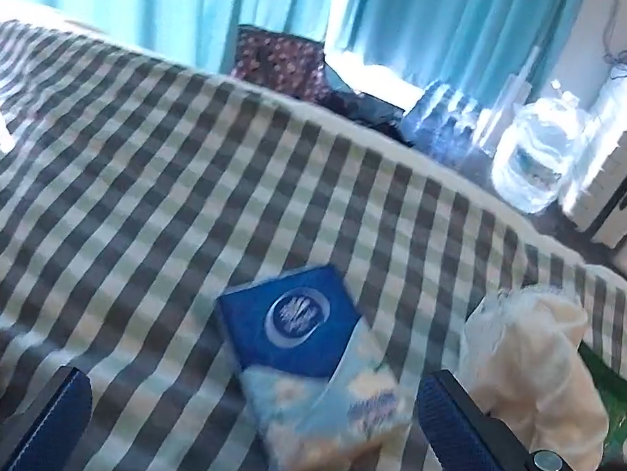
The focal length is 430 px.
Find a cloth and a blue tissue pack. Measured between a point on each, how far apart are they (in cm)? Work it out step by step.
Cloth: pixel (149, 188), depth ≈ 19.2 cm
Blue tissue pack: pixel (321, 390), depth ≈ 13.3 cm
Offset across the image ≈ 10.3 cm
Depth offset = 19.2 - 13.3 = 5.9 cm
Total distance = sqrt(offset across the image^2 + depth offset^2) = sqrt(10.3^2 + 5.9^2) = 11.9 cm
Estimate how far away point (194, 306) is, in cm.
16.3
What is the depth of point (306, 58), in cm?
133.6
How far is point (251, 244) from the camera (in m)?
0.184
